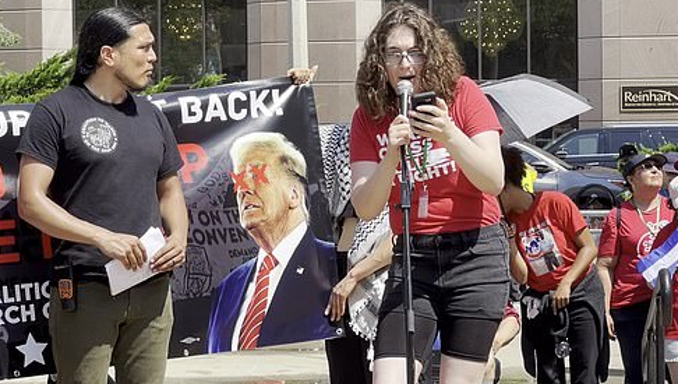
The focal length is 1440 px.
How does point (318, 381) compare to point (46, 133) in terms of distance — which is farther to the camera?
point (318, 381)

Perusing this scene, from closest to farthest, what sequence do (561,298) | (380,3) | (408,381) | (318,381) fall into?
(408,381) < (561,298) < (318,381) < (380,3)

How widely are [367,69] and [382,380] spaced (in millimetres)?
1163

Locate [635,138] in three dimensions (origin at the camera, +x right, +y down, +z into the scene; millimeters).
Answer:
(5537, -990, 27030)

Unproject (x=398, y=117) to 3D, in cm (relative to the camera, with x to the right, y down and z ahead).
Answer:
(20, -25, 493)

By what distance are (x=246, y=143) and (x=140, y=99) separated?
37.1 inches

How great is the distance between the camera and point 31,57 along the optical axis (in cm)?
3206

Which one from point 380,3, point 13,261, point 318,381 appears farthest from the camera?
point 380,3

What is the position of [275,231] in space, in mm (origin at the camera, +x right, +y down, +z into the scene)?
(-304, 187, 6920)

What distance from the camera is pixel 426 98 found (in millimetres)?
5006

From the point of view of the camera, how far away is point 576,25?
32440 millimetres

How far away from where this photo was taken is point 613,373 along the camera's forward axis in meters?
10.9

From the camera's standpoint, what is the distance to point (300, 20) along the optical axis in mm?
22860

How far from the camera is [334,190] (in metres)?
7.01

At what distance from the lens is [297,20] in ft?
75.2

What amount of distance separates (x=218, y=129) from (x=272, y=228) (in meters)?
0.54

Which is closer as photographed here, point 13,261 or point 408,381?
point 408,381

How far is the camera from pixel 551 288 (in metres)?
8.06

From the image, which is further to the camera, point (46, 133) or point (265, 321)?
point (265, 321)

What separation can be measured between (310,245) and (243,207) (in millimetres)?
374

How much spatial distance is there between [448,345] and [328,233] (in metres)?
1.85

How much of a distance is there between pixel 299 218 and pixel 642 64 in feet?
83.7

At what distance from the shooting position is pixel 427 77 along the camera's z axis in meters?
5.28
